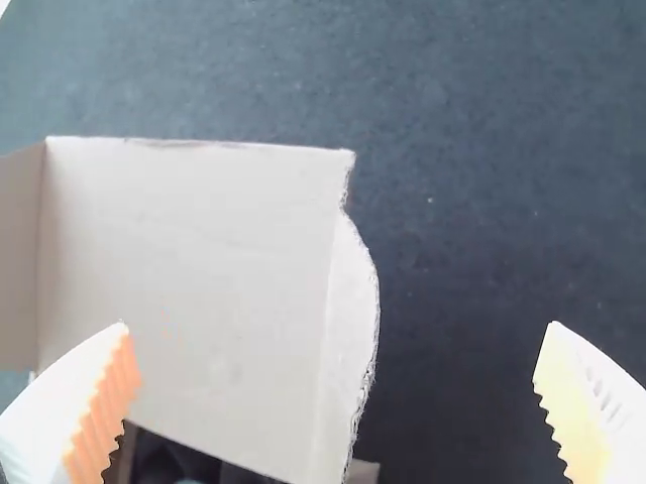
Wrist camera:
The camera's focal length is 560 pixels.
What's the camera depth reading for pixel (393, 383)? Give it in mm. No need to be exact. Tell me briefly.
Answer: Roughly 290mm from the viewpoint.
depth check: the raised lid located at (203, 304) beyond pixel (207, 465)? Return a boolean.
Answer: false
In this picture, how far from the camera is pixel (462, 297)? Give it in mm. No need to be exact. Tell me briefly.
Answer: About 292mm.
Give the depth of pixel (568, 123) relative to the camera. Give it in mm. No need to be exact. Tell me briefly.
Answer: 299mm or so.
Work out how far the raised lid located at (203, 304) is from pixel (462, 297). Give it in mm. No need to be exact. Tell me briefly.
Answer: About 144mm apart.
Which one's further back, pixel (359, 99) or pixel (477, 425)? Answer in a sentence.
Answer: The farther one is pixel (359, 99).
